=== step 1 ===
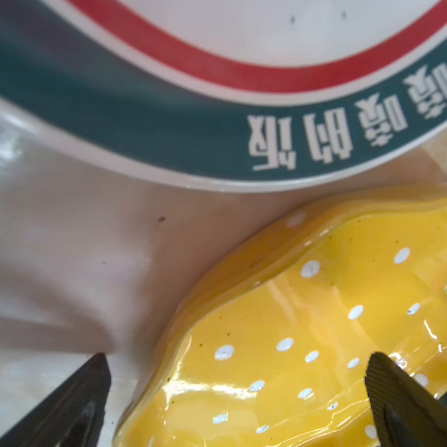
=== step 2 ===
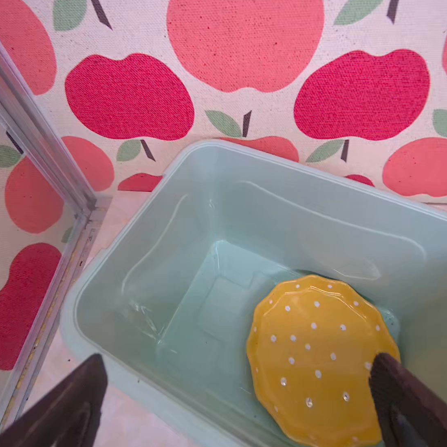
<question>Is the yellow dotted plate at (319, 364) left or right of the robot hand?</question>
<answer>right</answer>
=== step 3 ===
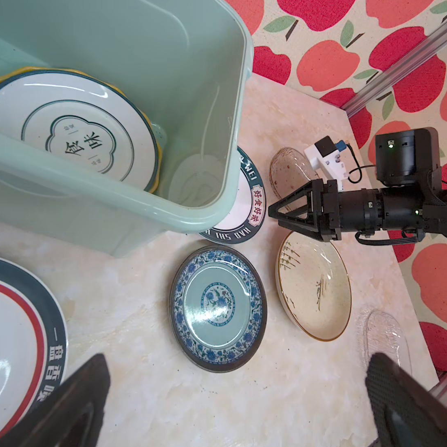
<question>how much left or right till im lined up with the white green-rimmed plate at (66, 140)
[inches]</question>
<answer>7.8 inches to the left</answer>
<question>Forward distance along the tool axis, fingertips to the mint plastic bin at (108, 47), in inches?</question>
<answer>approximately 12.7 inches</answer>
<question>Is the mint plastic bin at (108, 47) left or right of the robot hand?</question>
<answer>left</answer>
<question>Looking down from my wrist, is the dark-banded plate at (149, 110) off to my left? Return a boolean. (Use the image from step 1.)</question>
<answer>true</answer>
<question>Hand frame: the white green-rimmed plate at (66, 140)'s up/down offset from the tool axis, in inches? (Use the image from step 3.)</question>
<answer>0.5 inches up</answer>
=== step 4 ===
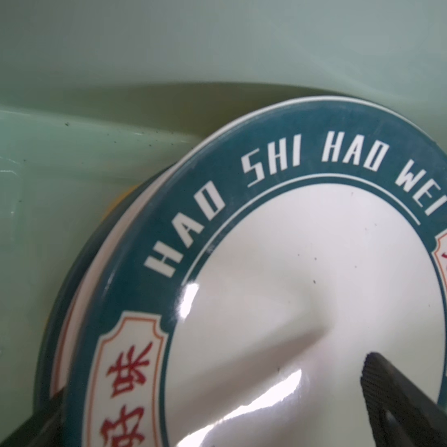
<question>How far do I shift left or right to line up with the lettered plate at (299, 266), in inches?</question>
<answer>0.9 inches to the right</answer>
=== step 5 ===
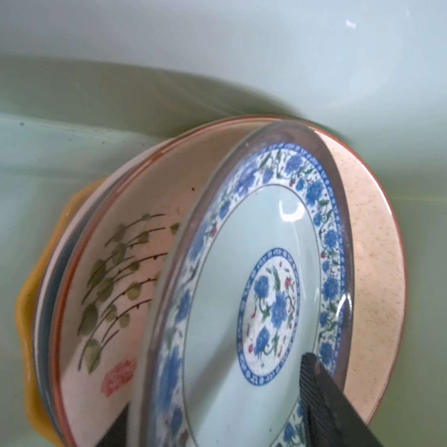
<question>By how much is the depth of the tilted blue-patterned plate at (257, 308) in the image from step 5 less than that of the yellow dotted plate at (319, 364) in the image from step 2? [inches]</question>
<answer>9.4 inches</answer>
